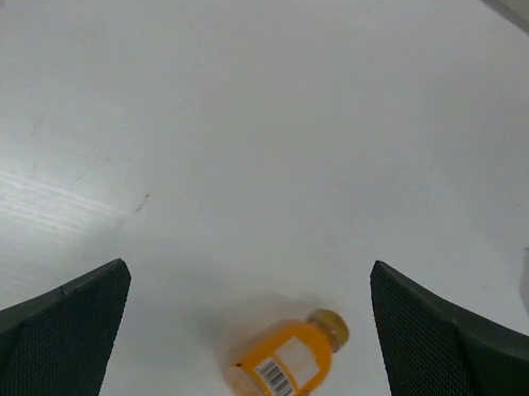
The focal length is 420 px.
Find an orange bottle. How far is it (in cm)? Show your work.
Location: (275, 377)
Edges: (267, 334), (315, 388)
Size in the image = sqrt((315 - 267)**2 + (388 - 334)**2) = 72 px
Real size ~ 6.1 cm
Depth = focal length * real size / size in the image = 420 * 6.1 / 72 = 35.6 cm
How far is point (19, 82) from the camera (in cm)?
34.1
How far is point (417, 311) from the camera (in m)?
0.101
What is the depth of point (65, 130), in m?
0.352
